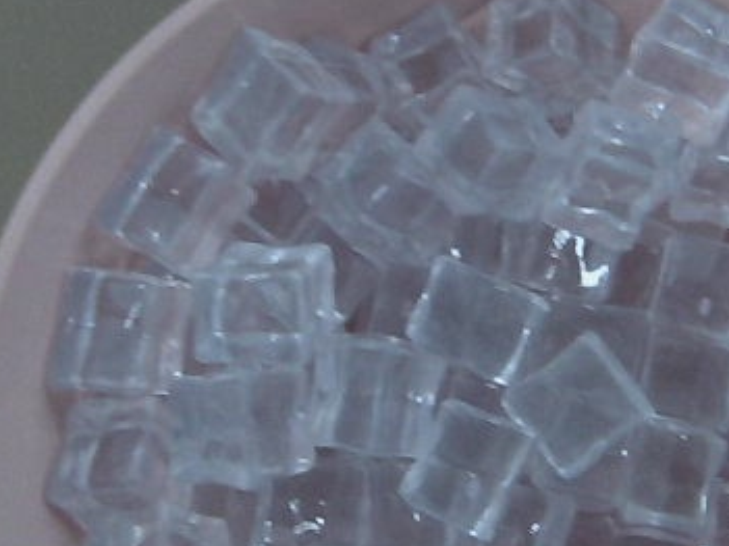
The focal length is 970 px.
Prompt: From this vantage point, how far off is the ice at (476,318)? Tell me briefly.
Response: From the lens, the ice at (476,318) is about 19.9 cm away.

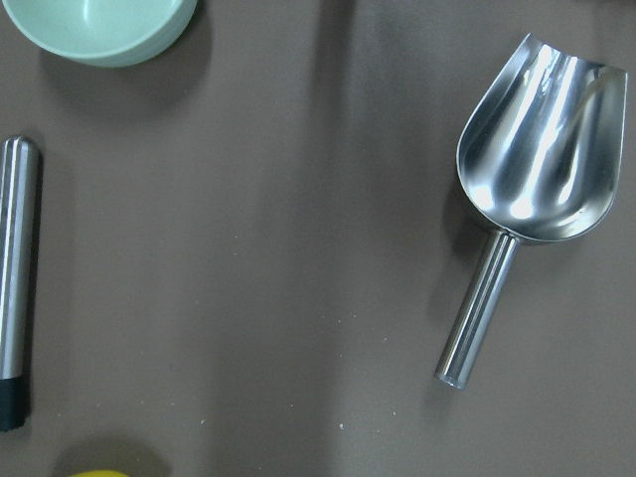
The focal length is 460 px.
Prompt: From this vantage point, how far off is pixel (432,318)? Tell me briefly.
Response: From the lens, pixel (432,318) is about 31.4 cm away.

